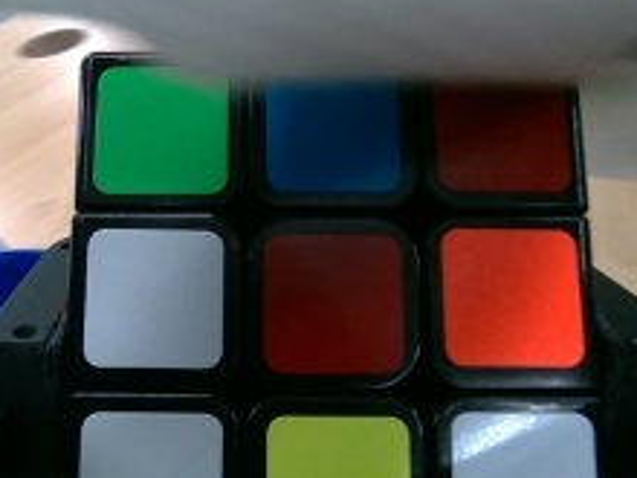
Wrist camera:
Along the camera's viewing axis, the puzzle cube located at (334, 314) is 7 centimeters out.
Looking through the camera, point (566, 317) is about 8 centimeters away.
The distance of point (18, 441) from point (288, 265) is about 4 centimeters.
